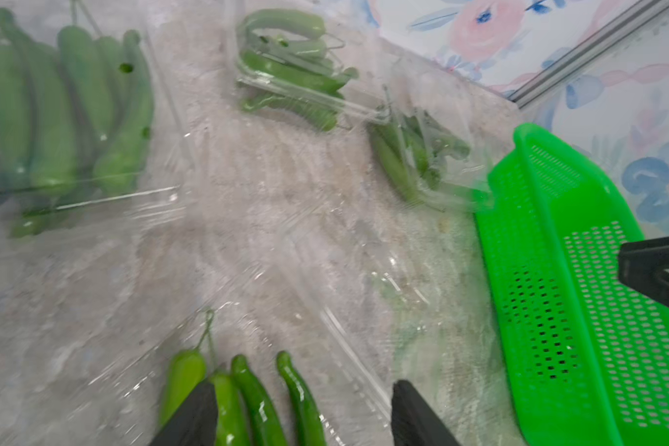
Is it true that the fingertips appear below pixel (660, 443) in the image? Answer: No.
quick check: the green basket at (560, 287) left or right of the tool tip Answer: I'm going with right.
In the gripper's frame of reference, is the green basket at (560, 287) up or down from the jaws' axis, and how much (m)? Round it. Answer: It's 0.11m down.
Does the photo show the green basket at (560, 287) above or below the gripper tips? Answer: In the photo, the green basket at (560, 287) is above the gripper tips.
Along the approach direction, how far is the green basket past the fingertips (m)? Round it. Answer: The green basket is 0.18m ahead.
